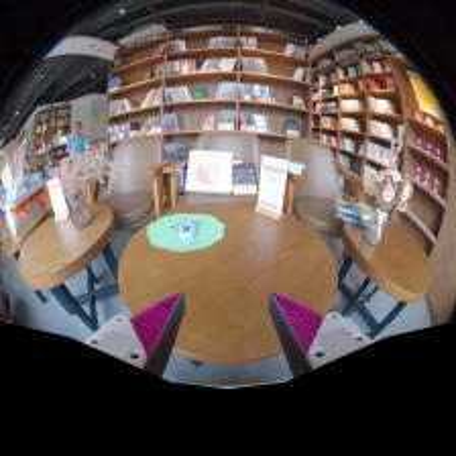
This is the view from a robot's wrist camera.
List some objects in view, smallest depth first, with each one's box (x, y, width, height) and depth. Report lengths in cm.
- round wooden side table: [120, 204, 218, 160]; 37.0 cm
- glass vase: [362, 208, 27, 36]; 47.9 cm
- green placemat: [147, 214, 79, 38]; 55.5 cm
- white sign stand: [254, 155, 33, 65]; 58.9 cm
- stack of books: [334, 197, 39, 29]; 64.9 cm
- brown leather chair: [100, 136, 65, 92]; 108.0 cm
- framed picture: [185, 151, 47, 42]; 113.0 cm
- brown leather chair: [287, 138, 55, 100]; 114.5 cm
- stack of books: [240, 83, 35, 19]; 154.9 cm
- stack of books: [165, 86, 28, 16]; 155.8 cm
- stack of books: [216, 81, 20, 19]; 157.3 cm
- stack of books: [240, 112, 33, 22]; 177.1 cm

